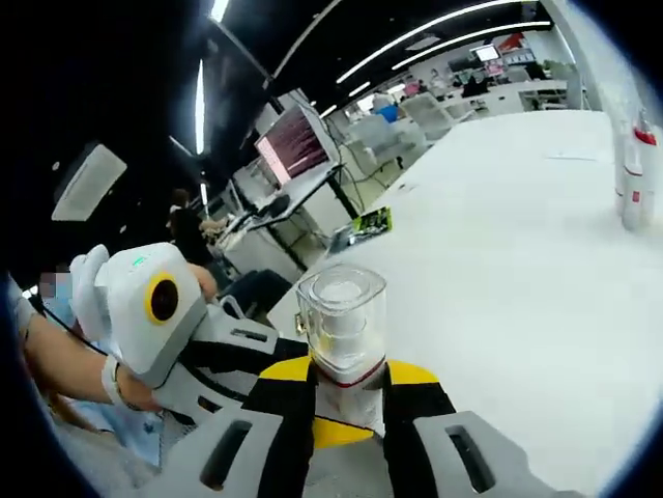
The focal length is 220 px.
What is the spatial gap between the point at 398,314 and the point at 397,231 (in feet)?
0.627

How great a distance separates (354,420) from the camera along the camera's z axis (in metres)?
0.099

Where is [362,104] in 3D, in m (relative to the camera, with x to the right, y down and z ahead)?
(0.442, -3.983, 4.589)

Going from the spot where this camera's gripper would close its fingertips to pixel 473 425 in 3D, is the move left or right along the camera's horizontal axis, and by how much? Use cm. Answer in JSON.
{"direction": "right", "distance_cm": 2.9}

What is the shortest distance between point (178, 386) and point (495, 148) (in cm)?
72.0

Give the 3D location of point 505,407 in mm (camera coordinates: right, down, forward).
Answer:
(129, 118, 110)

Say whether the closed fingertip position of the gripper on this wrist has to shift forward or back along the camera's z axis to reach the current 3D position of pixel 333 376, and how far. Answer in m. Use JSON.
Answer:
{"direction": "back", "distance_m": 0.046}

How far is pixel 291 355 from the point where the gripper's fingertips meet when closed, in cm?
4.6

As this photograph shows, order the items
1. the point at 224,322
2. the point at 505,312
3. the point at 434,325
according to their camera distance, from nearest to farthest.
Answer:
the point at 224,322, the point at 505,312, the point at 434,325

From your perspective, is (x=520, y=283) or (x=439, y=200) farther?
(x=439, y=200)

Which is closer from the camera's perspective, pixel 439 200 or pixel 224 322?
pixel 224 322

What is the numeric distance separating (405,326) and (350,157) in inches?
134.90

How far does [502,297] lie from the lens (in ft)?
0.612

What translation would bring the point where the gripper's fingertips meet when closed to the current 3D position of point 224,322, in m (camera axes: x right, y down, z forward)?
(-0.096, -0.012, 0.006)

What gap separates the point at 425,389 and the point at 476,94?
2670 mm

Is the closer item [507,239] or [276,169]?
[507,239]

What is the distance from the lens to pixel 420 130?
193.2cm

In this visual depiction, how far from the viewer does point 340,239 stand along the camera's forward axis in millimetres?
510

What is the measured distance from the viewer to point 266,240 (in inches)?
63.65

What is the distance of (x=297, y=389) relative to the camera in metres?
0.071

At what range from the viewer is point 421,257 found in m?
0.312

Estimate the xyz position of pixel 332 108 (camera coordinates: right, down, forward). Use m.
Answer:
(-0.327, -3.879, 4.654)

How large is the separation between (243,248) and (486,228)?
161.8 centimetres

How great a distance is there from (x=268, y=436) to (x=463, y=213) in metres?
0.384

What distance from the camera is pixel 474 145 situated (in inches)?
20.42

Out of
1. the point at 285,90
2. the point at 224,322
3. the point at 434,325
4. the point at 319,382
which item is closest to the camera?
the point at 319,382

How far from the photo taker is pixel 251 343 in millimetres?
128
